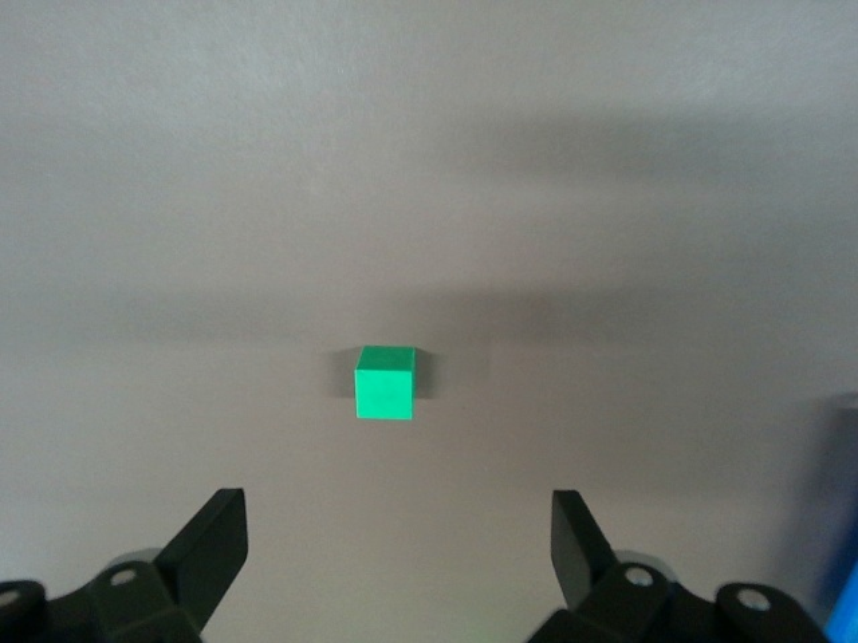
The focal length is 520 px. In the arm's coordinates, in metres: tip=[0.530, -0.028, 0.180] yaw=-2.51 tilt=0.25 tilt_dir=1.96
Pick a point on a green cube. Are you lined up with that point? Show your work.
Green cube: pixel (385, 369)
Going straight down, the gripper lands at: (431, 338)
Error right in the image ≈ -0.026 m
Error up in the image ≈ -0.011 m
Image right, in the arm's axes = (cos(yaw), sin(yaw)) = (cos(-2.51), sin(-2.51)) = (-0.807, -0.590)
Image up, in the arm's axes = (-sin(yaw), cos(yaw)) = (0.590, -0.807)
Move = error right × image right + error up × image up = -0.026 × (-0.807, -0.590) + (-0.011) × (0.590, -0.807) = (0.014, 0.024) m
Target = tip + move = (0.530, -0.028) + (0.014, 0.024) = (0.544, -0.004) m
Distance to move = √(0.014² + 0.024²) = 0.028 m
Lined up (within 0.02 m)? 0.028 ≥ 0.02, so no
